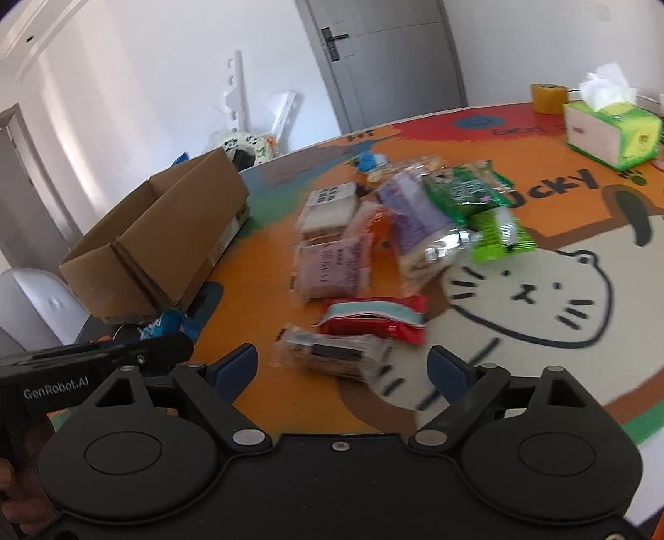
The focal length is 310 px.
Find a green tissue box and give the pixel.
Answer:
(610,133)

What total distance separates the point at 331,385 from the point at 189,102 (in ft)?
7.099

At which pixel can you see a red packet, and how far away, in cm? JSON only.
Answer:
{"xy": [374, 318], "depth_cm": 18.0}

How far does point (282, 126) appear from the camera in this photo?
1.696 metres

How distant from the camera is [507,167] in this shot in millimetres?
305

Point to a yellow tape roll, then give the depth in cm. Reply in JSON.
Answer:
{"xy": [548, 98], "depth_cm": 40.8}

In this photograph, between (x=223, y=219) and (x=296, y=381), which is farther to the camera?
(x=223, y=219)

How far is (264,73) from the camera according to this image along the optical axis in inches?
62.93

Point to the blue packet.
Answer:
[166,324]

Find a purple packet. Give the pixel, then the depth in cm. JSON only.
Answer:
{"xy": [332, 270], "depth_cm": 21.2}

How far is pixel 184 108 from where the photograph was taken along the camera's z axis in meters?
1.680

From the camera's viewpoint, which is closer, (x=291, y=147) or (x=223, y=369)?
(x=223, y=369)

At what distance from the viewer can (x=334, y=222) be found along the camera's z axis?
0.272 m

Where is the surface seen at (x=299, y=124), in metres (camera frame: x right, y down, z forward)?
(-0.268, -0.965, 1.830)

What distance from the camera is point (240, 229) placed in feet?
1.234

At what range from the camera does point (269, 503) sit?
3.9 centimetres

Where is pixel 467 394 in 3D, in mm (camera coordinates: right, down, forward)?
(33, 32, 73)

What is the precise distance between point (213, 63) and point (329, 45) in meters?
0.743

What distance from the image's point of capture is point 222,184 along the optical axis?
12.95 inches

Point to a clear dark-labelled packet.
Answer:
(332, 353)

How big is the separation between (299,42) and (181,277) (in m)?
1.873

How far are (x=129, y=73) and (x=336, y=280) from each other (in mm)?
2387

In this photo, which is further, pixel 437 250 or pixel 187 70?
pixel 187 70
